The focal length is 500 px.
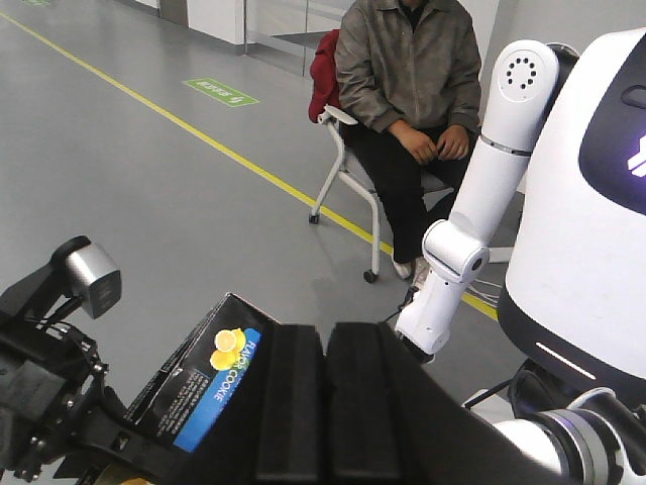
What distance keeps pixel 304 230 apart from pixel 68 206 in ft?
3.661

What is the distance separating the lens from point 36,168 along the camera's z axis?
2657 mm

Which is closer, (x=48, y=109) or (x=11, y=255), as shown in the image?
(x=11, y=255)

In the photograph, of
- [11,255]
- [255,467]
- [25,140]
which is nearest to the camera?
[255,467]

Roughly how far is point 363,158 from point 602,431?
160.6 centimetres

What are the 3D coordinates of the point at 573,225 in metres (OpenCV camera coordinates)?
(0.290, -0.002, 0.578)

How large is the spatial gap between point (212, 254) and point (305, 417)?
2.095 m

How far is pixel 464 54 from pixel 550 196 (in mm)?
1468

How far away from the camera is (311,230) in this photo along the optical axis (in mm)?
2365

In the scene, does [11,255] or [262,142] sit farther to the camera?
[262,142]

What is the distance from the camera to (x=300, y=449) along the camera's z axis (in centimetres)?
8.0

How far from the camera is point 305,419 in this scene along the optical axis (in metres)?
0.086

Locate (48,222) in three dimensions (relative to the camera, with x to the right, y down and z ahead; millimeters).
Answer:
(-1215, -21, 2223)

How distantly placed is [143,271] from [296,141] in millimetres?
1637

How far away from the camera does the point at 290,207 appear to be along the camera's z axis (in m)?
2.546

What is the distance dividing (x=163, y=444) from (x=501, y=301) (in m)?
0.520

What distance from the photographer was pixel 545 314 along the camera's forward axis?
62.7 centimetres

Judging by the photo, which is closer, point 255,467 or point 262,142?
point 255,467

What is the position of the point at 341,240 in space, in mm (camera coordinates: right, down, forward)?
(88, 64, 2313)

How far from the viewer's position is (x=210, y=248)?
2.162 metres

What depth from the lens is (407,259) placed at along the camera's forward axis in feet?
6.596

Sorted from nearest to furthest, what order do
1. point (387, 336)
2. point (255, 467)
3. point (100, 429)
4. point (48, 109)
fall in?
point (255, 467), point (387, 336), point (100, 429), point (48, 109)

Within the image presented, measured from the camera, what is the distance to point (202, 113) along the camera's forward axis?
3630 mm
